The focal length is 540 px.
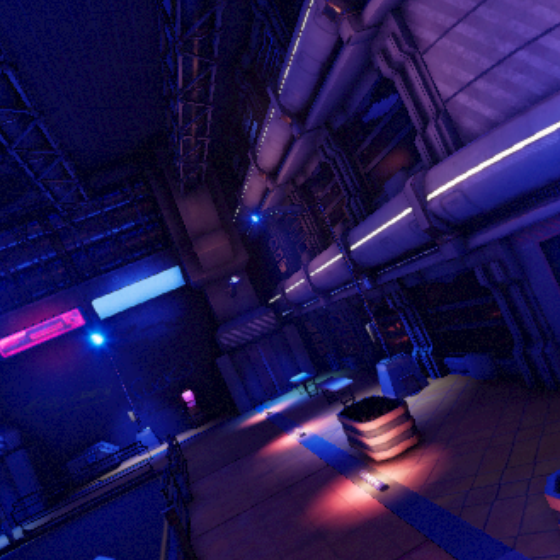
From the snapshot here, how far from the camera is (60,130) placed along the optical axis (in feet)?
65.7

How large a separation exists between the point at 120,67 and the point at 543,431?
1604 centimetres

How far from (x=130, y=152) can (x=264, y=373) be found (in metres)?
11.6

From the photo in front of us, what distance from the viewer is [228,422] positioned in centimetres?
2404

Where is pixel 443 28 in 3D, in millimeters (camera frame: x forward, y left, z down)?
(9542, -2906, -4446)

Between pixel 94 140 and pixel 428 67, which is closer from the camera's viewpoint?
pixel 428 67

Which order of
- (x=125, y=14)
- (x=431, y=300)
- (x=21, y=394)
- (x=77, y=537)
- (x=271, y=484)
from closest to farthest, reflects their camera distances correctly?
(x=271, y=484) < (x=431, y=300) < (x=125, y=14) < (x=77, y=537) < (x=21, y=394)

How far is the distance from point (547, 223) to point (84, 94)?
15.2 metres

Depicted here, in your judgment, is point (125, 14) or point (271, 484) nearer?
point (271, 484)

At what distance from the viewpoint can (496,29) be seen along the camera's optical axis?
887cm

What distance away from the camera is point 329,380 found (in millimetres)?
17917

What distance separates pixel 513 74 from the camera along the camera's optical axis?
349 inches

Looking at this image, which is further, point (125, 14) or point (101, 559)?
point (125, 14)

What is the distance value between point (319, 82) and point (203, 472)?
11.7 m

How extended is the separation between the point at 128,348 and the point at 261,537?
20045 millimetres

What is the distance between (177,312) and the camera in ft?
94.4

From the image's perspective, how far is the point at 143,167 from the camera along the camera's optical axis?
24739 mm

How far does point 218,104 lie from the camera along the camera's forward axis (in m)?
23.6

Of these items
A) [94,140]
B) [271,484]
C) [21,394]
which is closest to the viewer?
[271,484]

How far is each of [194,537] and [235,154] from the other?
2057 cm

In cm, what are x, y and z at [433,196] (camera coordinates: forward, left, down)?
(991, -284, -153)

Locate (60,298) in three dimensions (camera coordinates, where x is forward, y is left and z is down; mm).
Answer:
(26854, 10531, 922)

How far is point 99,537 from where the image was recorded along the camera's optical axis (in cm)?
1558
